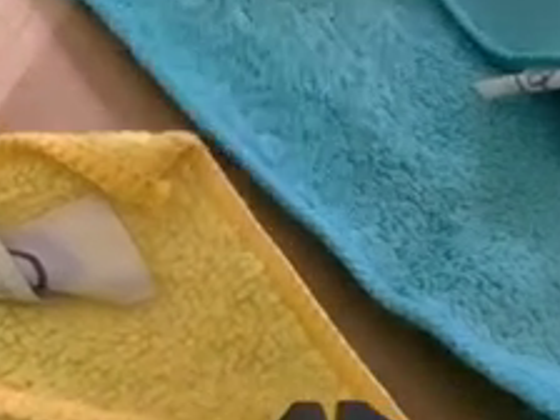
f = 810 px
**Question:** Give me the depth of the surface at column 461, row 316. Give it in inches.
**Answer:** around 6.2 in

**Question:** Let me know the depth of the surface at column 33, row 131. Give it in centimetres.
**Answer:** around 13.8 cm

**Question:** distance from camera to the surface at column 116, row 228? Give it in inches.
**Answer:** around 5.1 in

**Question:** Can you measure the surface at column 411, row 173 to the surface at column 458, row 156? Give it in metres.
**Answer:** around 0.019 m

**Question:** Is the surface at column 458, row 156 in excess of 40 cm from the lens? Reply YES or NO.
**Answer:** NO

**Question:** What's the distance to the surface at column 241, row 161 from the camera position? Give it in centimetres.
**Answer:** around 15.7 cm

